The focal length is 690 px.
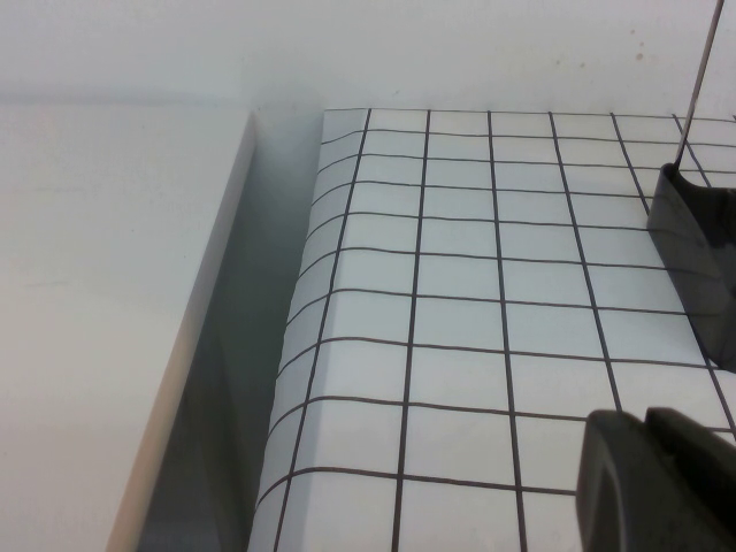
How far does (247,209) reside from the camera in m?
0.632

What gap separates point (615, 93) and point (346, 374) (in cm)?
35.2

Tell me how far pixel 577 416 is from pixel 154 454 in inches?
7.53

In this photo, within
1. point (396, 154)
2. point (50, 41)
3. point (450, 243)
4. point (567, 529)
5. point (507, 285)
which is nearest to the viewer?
point (567, 529)

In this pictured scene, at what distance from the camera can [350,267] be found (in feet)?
1.320

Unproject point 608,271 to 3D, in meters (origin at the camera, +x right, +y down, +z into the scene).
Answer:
(0.140, -0.008, 0.397)

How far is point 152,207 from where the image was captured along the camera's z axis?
0.455 metres

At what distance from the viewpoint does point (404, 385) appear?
0.330 m

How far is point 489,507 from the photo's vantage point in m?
0.279

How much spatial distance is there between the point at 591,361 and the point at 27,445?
0.863 feet

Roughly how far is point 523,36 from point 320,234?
8.99 inches

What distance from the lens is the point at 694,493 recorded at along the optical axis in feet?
0.279

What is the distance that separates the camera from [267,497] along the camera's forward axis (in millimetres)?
297

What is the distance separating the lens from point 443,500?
28.2cm

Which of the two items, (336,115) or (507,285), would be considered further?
(336,115)

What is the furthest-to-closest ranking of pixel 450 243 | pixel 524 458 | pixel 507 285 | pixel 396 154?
pixel 396 154, pixel 450 243, pixel 507 285, pixel 524 458

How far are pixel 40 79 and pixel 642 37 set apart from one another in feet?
1.552

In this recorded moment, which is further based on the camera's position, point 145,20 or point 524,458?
point 145,20

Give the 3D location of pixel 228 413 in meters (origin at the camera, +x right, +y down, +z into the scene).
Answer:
(-0.141, 0.134, 0.728)

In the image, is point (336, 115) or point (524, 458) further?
point (336, 115)

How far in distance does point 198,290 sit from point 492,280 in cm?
16.8

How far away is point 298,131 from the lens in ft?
1.916

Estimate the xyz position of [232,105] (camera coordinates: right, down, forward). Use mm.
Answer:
(-107, -148, 574)
